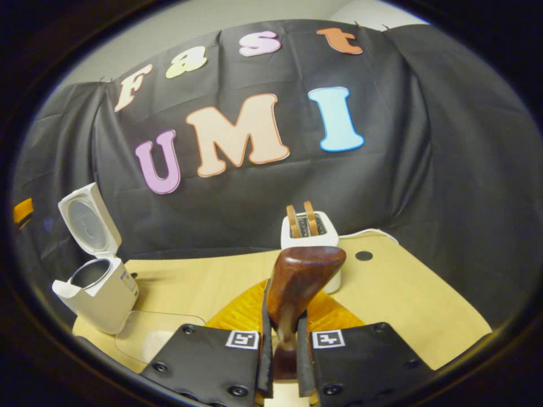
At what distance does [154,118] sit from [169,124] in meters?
0.119

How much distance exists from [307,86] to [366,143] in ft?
1.108

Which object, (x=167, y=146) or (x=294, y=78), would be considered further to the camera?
(x=167, y=146)

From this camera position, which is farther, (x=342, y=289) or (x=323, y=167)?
(x=323, y=167)

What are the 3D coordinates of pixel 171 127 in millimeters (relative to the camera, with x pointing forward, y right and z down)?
(606, -419, -355)

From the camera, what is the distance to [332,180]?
0.629m

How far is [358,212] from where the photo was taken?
63.1 cm

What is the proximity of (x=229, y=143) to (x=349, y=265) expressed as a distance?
1.941 ft

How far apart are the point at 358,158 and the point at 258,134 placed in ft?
1.223

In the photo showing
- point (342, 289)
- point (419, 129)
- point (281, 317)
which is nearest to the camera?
point (281, 317)

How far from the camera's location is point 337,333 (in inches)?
2.30

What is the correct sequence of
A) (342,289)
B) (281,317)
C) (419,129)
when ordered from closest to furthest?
1. (281,317)
2. (342,289)
3. (419,129)

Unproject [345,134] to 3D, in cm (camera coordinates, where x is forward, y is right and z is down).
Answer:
(57.9, 26.3, -28.8)

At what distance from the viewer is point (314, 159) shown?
2.055 feet

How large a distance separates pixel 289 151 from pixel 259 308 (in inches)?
23.93

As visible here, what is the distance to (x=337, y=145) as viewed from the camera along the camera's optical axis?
23.45 inches

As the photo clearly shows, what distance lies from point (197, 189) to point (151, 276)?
0.420 metres

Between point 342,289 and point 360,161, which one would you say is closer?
point 342,289

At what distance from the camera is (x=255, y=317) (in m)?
0.083

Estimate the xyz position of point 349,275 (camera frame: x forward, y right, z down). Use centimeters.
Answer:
(39.1, 19.1, 20.2)

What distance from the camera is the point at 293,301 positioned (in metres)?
0.072

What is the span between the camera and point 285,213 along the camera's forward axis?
0.689 m

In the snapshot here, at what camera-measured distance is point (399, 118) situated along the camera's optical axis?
1.629 ft
